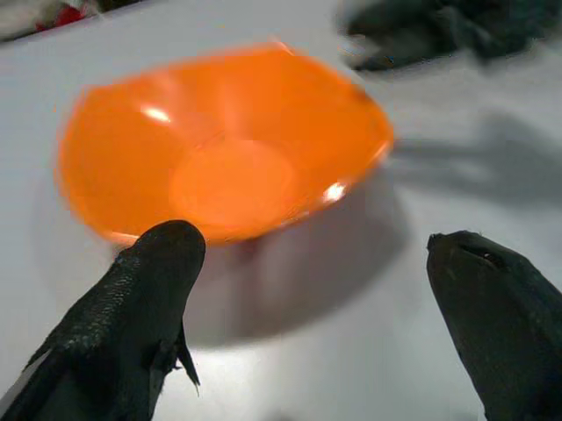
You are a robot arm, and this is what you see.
Input: Find the distance between the spot at (448, 196) and the camera. Give it in metres.
Output: 0.227m
Input: Please identify which of the spot at (399, 49) and the spot at (534, 269) is nearest the camera.
Output: The spot at (534, 269)
Input: Distance from camera to the spot at (148, 234): does it exceed 0.2m? Write 1 for yes and 0 for no.
Output: 0
